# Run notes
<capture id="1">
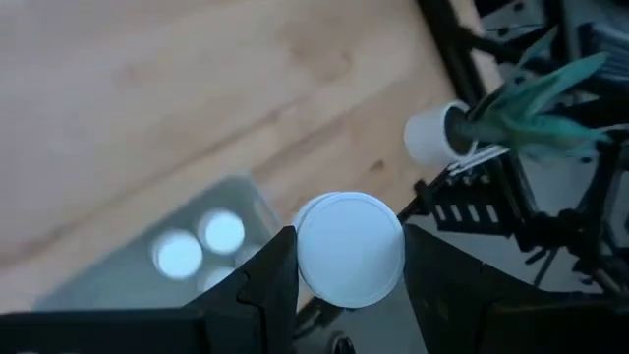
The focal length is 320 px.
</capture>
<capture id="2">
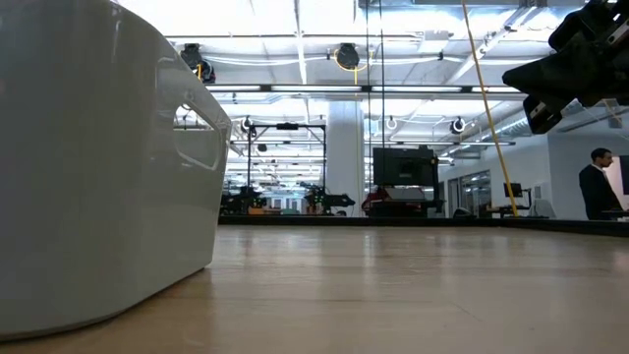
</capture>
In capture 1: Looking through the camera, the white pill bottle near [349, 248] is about ninety-eight millimetres away.
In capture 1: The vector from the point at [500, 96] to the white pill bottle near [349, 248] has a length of four hundred twenty-one millimetres.
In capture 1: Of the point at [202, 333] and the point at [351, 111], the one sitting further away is the point at [351, 111].
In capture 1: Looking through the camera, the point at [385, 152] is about five hundred thirteen millimetres away.
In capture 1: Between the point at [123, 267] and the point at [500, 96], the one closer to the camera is the point at [123, 267].
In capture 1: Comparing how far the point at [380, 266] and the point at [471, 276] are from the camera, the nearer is the point at [471, 276].
